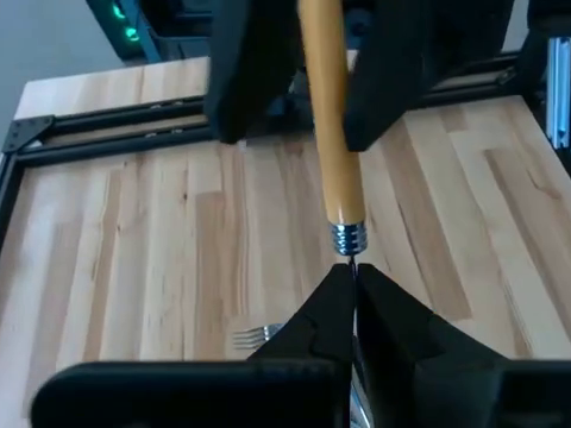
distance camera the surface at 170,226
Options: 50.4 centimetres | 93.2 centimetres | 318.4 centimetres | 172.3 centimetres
50.4 centimetres
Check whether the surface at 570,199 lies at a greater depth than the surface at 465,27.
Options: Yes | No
Yes
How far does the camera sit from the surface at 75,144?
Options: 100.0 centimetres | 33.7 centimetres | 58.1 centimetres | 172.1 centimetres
58.1 centimetres
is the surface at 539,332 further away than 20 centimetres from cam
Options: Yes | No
Yes
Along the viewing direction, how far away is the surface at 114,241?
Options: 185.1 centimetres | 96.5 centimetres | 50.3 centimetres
50.3 centimetres
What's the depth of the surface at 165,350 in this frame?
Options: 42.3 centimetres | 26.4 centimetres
42.3 centimetres
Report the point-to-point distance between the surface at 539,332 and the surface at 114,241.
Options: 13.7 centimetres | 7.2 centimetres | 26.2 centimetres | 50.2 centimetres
50.2 centimetres
